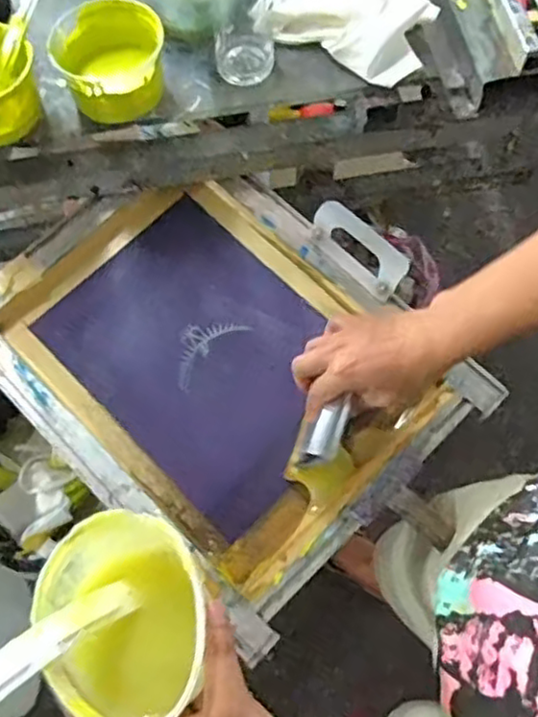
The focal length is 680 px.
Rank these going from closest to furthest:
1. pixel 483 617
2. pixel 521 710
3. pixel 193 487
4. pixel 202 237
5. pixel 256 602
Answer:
pixel 521 710 < pixel 483 617 < pixel 256 602 < pixel 193 487 < pixel 202 237

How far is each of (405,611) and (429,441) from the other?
0.754 ft

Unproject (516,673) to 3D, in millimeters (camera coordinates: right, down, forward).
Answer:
(118, 151, 334)

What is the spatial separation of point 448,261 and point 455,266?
0.078 ft

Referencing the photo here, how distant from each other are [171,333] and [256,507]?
0.214 m

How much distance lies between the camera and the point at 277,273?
790 millimetres

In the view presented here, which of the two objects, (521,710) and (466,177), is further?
(466,177)

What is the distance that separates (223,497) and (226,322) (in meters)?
0.194

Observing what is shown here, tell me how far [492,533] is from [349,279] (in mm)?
370

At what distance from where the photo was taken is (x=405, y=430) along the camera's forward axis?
701 mm

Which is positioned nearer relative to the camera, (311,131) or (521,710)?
(521,710)

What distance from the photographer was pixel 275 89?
734mm

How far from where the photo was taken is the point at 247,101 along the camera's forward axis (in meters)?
0.718

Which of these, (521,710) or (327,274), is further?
(327,274)

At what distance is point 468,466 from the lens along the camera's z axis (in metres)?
1.387

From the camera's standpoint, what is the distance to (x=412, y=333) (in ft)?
1.805

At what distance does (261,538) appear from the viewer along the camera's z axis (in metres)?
0.690

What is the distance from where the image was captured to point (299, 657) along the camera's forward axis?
116.0 centimetres

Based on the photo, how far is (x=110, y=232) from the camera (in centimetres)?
78.8

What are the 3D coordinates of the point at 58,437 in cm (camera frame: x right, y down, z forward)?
(-21.9, 8.2, 69.5)

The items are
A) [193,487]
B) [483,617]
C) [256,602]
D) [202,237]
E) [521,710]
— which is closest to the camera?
[521,710]

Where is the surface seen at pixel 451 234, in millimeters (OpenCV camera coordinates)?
(455, -311, 1728)

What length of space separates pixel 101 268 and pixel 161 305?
0.086 m
